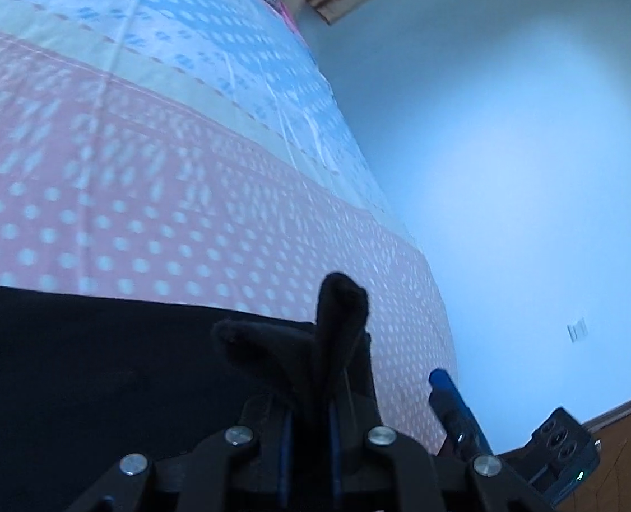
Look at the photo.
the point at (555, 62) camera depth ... 1.339m.
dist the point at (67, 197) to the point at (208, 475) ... 0.194m.
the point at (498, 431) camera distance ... 1.312m.
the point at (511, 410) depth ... 1.298m.
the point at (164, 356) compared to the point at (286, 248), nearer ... The point at (164, 356).
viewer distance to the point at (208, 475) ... 0.059m.
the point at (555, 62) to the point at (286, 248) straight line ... 2.013m.
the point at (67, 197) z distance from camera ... 0.173m.
